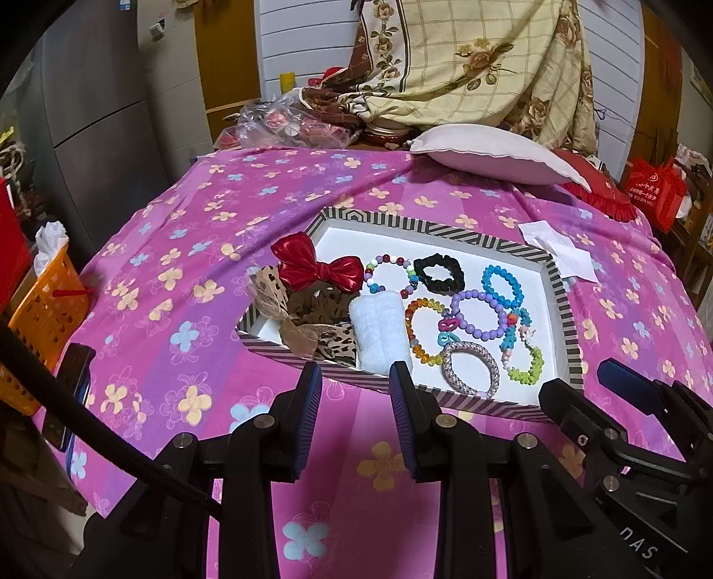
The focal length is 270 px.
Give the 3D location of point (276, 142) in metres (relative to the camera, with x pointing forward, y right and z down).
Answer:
(0.732, -0.254, -0.490)

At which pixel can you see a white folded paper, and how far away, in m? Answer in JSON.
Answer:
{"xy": [557, 252], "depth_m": 0.335}

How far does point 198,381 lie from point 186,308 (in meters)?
0.109

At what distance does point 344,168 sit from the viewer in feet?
1.862

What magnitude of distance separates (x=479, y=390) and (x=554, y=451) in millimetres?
104

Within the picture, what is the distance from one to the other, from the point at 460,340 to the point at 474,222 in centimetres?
25.0

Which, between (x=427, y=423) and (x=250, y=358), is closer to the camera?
(x=427, y=423)

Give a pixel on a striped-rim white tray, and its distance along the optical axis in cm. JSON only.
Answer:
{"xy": [446, 230], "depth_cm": 34.2}

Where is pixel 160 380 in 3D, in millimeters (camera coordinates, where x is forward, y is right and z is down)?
(230, -212, 88)

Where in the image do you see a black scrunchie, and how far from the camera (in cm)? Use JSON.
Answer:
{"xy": [439, 272], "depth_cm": 33.0}

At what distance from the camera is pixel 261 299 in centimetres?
24.7

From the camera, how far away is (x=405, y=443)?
0.260ft

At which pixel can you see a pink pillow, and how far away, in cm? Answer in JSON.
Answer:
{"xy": [490, 152], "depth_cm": 42.9}

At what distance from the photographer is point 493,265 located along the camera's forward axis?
0.338 meters

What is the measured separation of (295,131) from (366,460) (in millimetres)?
933

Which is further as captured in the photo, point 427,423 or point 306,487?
point 306,487

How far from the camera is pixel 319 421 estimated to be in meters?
0.215

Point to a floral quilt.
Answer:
(468,58)

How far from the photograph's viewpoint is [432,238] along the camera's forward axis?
357 mm

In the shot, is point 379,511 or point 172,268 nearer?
point 379,511

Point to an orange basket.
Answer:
(49, 307)

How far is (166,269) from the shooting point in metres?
0.354

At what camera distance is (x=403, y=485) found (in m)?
0.176
